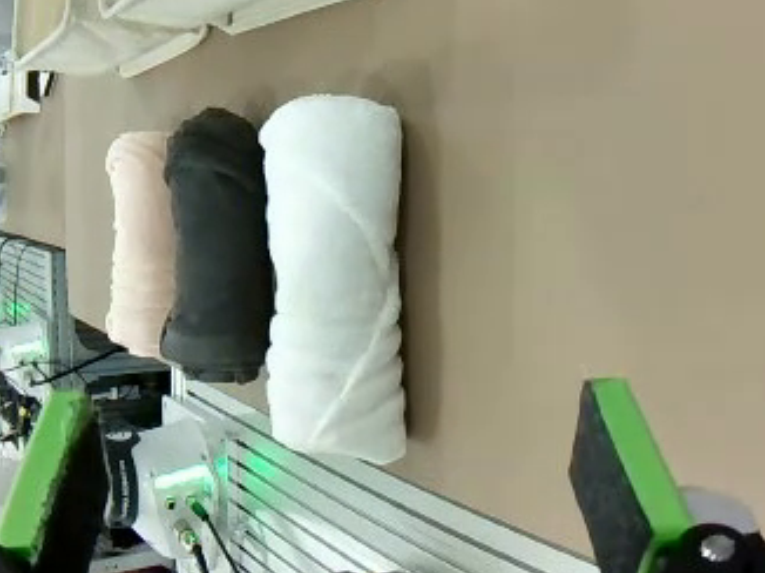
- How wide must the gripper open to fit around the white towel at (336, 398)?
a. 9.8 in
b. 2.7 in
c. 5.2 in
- b
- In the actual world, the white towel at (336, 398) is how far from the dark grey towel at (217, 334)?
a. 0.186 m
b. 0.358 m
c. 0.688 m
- a
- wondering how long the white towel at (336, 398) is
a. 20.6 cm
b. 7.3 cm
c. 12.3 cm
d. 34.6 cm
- a
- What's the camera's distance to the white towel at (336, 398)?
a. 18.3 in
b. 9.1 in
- a
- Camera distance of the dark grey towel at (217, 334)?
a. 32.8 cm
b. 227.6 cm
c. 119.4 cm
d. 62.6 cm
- d
